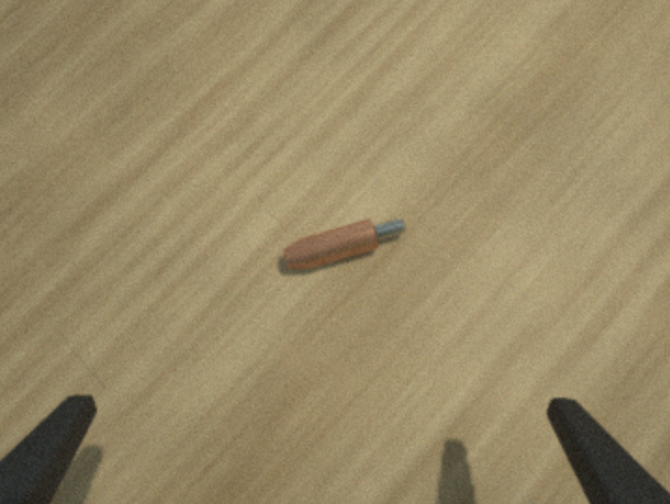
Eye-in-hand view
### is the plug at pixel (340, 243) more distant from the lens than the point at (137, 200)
Nope.

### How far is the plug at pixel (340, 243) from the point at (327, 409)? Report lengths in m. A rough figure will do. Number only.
0.06

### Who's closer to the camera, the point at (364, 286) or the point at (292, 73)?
point at (364, 286)

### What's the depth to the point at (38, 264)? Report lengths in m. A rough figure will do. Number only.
0.18

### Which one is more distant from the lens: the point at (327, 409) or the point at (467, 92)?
point at (467, 92)

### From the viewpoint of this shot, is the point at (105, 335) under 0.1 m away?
Nope.

